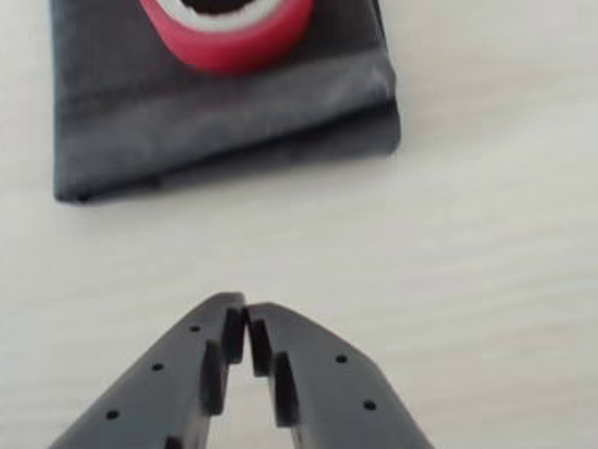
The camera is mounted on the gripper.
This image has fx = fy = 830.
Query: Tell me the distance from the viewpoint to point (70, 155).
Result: 23.7 centimetres
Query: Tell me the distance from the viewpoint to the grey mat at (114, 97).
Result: 24.1 centimetres
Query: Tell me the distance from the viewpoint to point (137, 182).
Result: 23.7 centimetres
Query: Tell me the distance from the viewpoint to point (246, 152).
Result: 23.8 centimetres
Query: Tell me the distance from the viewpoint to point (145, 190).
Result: 23.9 centimetres
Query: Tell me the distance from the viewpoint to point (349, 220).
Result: 23.4 centimetres
